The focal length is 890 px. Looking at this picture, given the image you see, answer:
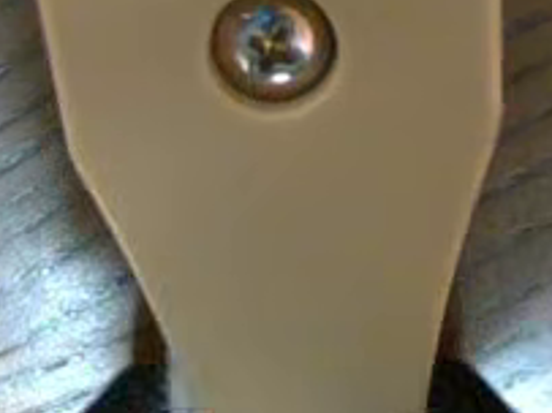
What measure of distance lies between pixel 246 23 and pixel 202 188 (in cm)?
1.4

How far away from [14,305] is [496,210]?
51 millimetres

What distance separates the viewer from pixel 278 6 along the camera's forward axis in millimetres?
59

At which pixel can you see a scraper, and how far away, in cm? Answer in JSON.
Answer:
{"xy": [265, 33], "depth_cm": 6.1}

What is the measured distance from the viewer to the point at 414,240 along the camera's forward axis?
71 mm

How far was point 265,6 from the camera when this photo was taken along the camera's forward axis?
0.059 metres

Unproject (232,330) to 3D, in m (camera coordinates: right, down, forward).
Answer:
(-0.004, 0.010, 0.076)

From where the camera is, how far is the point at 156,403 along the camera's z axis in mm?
93

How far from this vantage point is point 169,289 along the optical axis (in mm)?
73

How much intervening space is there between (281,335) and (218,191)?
1.6 centimetres

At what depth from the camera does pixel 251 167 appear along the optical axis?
6.7 cm

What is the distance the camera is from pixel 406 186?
0.221 ft

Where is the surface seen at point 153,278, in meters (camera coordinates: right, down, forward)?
(-0.010, 0.006, 0.073)

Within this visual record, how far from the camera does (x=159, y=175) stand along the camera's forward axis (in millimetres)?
67
